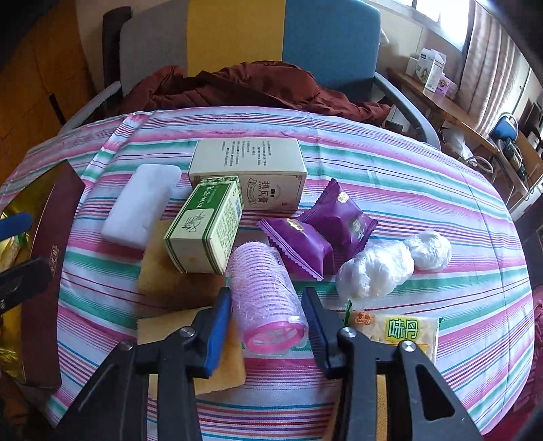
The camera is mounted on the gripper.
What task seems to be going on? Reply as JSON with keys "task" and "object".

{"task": "grasping an item from a cluttered table", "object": "pink cylindrical item"}

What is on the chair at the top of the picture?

It is a crumpled, dark reddish-brown piece of fabric.

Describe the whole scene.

A gripper with dark fingers reaches over a table covered with a striped cloth, where small boxes, wrapped items and other objects are piled together. A chair with a dark reddish-brown cloth on it stands behind the table. Other furniture and assorted items can be seen near the window at the upper right.

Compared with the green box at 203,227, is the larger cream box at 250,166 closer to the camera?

nope

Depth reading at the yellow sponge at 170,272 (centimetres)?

13.0 cm

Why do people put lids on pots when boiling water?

A lid traps heat and steam, so the water boils faster.

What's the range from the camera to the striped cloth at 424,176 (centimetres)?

24.8 cm

